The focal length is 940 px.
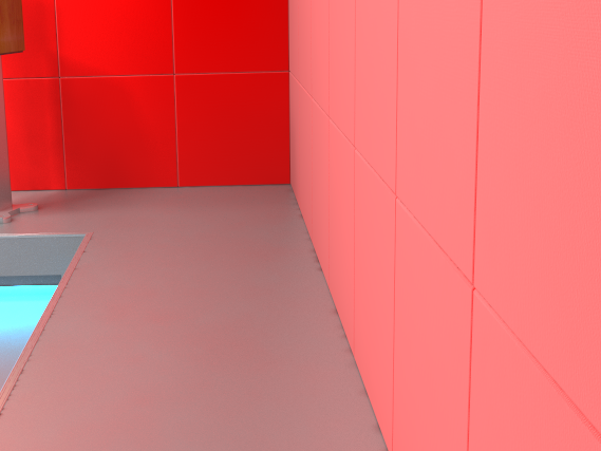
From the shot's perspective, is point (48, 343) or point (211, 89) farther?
point (211, 89)

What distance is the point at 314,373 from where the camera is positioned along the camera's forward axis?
2.15m

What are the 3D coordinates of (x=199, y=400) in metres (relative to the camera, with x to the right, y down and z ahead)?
(-0.22, 0.37, 2.00)

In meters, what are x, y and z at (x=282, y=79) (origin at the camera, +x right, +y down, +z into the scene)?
(-0.08, -0.63, 4.05)

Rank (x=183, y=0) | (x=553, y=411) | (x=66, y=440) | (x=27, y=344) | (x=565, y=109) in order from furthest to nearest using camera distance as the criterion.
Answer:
(x=183, y=0), (x=27, y=344), (x=66, y=440), (x=553, y=411), (x=565, y=109)

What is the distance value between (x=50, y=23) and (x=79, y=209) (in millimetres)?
843

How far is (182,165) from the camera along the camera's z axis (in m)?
4.11

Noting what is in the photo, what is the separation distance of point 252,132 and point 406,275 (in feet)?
8.55

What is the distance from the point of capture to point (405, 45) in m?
1.51

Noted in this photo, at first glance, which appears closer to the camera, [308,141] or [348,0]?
[348,0]

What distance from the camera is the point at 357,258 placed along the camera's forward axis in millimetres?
2124

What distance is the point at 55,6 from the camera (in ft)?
12.8

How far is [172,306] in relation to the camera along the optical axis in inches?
102

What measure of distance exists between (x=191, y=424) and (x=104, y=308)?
2.50 ft

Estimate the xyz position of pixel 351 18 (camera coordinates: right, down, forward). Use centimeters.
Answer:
(11, -46, 210)

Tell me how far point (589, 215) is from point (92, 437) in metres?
1.30

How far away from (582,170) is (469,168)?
1.16 feet

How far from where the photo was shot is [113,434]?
185 centimetres

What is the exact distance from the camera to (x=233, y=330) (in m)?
2.41

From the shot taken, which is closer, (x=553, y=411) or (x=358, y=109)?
(x=553, y=411)

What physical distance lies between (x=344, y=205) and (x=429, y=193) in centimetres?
95

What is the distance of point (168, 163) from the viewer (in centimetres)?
410

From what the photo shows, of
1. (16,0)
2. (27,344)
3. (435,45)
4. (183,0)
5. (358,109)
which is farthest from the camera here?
(183,0)
